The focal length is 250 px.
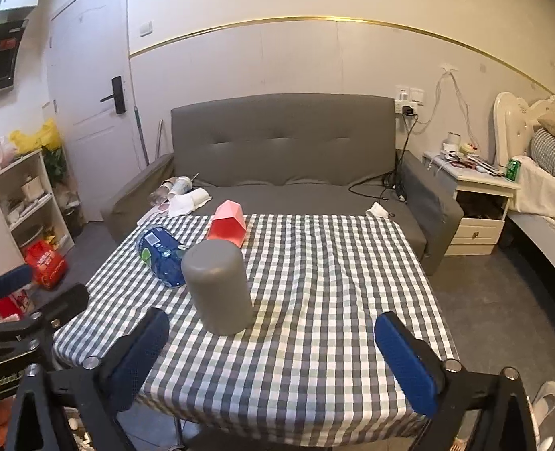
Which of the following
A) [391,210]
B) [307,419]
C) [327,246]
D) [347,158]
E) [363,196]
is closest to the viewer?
[307,419]

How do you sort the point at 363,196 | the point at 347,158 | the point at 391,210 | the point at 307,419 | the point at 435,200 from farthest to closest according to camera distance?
1. the point at 347,158
2. the point at 363,196
3. the point at 391,210
4. the point at 435,200
5. the point at 307,419

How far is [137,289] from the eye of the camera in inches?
13.58

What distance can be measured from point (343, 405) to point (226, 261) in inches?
7.47

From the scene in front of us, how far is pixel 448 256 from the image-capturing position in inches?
43.35

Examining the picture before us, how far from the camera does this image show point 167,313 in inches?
11.95

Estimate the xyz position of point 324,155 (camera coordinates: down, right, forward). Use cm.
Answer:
(-33.5, 22.6, 114.1)

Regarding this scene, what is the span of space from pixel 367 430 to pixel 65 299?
29.2 centimetres

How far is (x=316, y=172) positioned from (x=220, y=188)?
48.1 cm

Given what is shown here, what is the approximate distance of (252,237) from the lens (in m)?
0.450

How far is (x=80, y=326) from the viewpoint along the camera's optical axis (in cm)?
26.8

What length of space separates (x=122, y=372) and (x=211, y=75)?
1390 millimetres

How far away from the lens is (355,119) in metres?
1.063

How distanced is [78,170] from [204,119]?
128.4cm

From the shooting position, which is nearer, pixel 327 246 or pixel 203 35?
pixel 327 246

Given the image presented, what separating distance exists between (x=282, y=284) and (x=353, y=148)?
957mm

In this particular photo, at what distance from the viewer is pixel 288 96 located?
1.073m

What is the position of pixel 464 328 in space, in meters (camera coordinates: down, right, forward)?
(0.405, 0.770, 0.725)

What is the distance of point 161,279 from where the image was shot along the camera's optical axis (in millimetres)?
322

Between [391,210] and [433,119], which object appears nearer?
[391,210]

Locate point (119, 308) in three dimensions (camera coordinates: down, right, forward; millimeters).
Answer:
(124, -242, 305)

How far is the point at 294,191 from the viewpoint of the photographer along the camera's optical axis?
1.124 m
